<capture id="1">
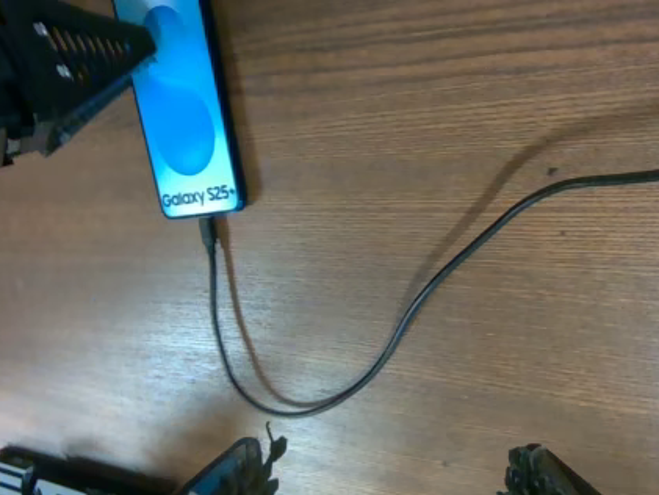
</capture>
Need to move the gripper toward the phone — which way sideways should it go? left
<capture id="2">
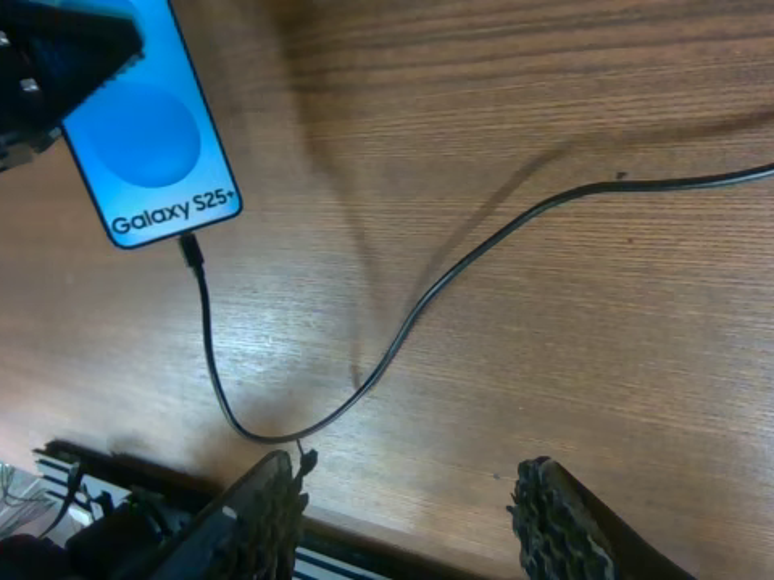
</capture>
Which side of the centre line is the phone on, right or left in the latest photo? left
